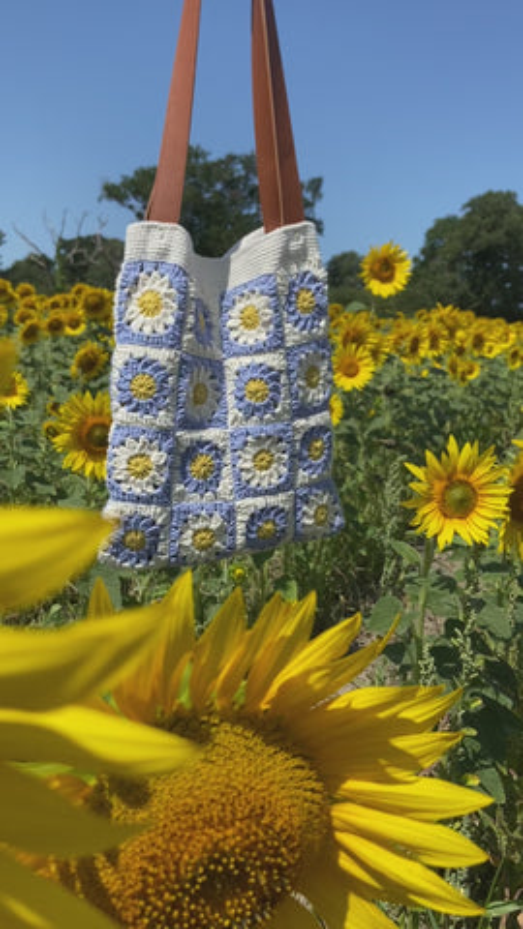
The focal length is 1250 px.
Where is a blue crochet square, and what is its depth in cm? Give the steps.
Pixel: (152, 302)
Endpoints: (146, 343), (157, 262)
Apparent span = sqrt((157 - 146)^2 + (343 - 262)^2) = 82 px
True span ≈ 7.3 cm
Depth = focal length * true span / apparent span = 1250 * 7.3 / 82 = 111.3 cm
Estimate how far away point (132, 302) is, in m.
1.114
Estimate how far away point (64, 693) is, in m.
0.513
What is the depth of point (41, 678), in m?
0.511
